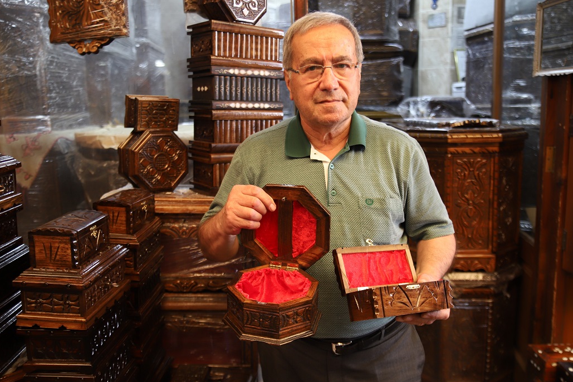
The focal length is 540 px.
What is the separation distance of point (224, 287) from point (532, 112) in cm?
232

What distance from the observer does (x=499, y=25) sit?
3826mm

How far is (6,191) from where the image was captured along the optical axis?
2304mm

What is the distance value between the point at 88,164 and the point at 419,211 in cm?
277

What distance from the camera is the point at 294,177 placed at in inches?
74.4

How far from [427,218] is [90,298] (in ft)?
4.02

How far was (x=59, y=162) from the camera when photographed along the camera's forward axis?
3.74 metres

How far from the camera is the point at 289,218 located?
1745mm

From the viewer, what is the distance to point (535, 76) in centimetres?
292

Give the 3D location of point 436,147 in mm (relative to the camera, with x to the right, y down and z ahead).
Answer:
(867, -249, 3102)

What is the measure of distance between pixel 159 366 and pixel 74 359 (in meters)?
0.93

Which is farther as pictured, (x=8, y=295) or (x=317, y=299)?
(x=8, y=295)

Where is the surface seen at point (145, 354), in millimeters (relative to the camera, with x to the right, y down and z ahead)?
(-666, 773, 2553)

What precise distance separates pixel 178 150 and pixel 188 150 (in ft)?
0.32

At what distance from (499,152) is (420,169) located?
1383mm

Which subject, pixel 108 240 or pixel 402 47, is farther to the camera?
pixel 402 47

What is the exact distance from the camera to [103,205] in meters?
2.46

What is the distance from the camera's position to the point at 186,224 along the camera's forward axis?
304cm

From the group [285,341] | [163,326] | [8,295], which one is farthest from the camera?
[163,326]

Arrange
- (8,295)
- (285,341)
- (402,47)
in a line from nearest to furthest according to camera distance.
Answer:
(285,341)
(8,295)
(402,47)

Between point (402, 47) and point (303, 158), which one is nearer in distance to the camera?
point (303, 158)

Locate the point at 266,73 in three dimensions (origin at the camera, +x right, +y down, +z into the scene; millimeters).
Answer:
(-114, -676, 3123)

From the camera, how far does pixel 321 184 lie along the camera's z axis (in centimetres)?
186
